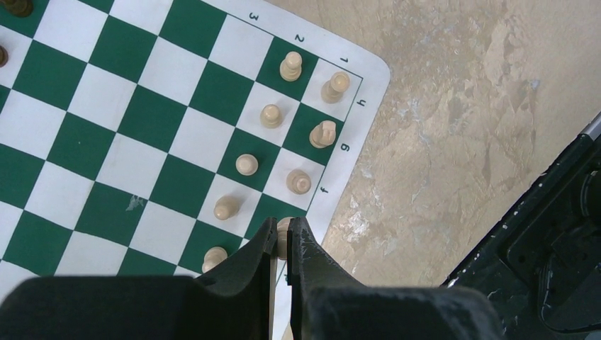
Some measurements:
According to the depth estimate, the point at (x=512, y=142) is 0.255 m from the camera.
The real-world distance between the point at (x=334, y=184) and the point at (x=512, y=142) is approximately 0.158 m.
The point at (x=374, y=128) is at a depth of 0.240 m.
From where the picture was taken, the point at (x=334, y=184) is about 0.236 m away.
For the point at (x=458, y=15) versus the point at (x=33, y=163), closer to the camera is the point at (x=33, y=163).
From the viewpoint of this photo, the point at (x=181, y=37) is 0.217 m away.
